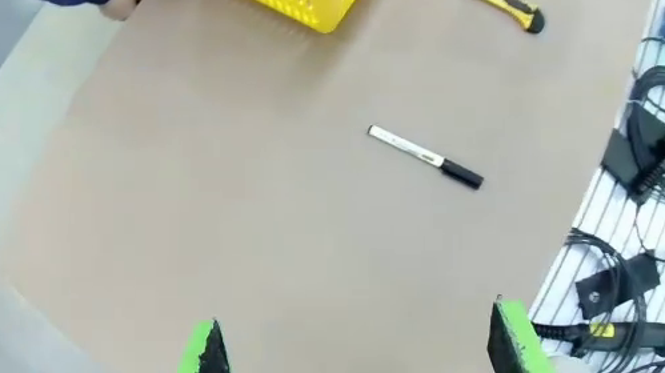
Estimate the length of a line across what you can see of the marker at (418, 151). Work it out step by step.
Actual span ≈ 13.7 cm
Edges: (370, 126), (481, 184)
Span in pixels = √((481 − 370)² + (184 − 126)²) = 125 px
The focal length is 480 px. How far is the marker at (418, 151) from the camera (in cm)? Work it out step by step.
Distance = focal length × actual span ÷ span in pixels = 480 × 13.7 ÷ 125 = 52.6 cm
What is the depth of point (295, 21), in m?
0.555
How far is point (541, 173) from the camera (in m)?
0.515
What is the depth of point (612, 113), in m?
0.525
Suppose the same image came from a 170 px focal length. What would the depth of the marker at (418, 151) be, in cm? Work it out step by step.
Distance = focal length × actual span ÷ span in pixels = 170 × 13.7 ÷ 125 = 18.6 cm
